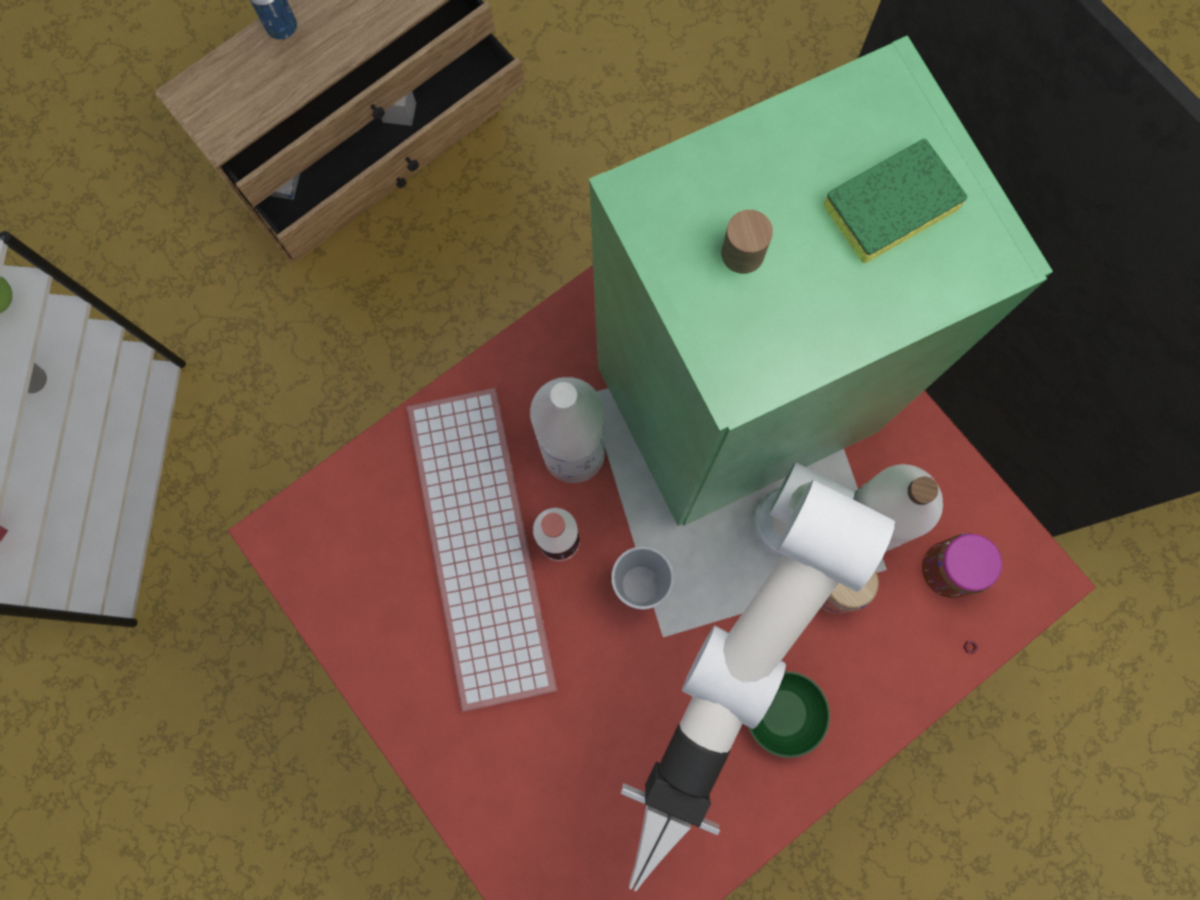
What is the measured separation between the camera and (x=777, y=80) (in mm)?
2631

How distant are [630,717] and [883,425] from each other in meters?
0.53

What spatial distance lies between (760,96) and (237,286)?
4.570 ft

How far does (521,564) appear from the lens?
1.42 metres

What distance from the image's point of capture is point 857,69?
37.19 inches

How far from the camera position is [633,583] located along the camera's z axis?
1425 millimetres

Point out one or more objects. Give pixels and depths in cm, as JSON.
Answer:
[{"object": "cup", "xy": [642, 577], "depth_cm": 142.6}, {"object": "cylinder", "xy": [746, 241], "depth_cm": 85.8}]

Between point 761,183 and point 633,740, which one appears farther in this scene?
point 633,740

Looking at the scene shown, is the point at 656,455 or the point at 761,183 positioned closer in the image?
the point at 761,183

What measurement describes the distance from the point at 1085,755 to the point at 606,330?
66.47 inches

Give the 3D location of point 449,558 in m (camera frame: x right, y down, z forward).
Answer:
(-0.208, 0.150, 1.423)

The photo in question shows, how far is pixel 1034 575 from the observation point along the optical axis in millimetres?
1425

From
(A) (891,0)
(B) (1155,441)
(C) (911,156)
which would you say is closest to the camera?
(C) (911,156)

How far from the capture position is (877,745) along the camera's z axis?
1.38 m

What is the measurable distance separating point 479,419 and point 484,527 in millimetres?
155

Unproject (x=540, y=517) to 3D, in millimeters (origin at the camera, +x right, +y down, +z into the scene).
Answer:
(-77, 87, 1327)

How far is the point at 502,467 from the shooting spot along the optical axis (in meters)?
1.45

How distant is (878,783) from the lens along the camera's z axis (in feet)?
7.43
